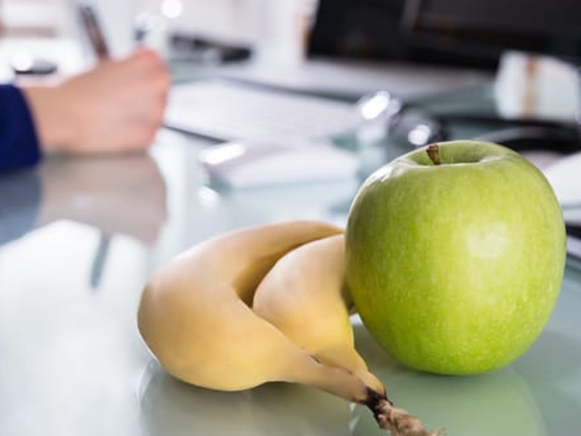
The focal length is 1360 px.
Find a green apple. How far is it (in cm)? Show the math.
Position in the image: (455, 257)
Opposite edges: (439, 370), (473, 141)
Apparent size = √((473 - 439)² + (370 - 141)²) = 232 px
Actual size ≈ 8.3 cm
Depth = focal length · actual size / apparent size = 1360 · 8.3 / 232 = 48.7 cm
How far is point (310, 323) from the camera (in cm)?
48.9
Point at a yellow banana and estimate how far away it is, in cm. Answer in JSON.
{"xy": [236, 334], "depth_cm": 47.5}
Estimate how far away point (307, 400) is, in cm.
48.4
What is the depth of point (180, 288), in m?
0.496
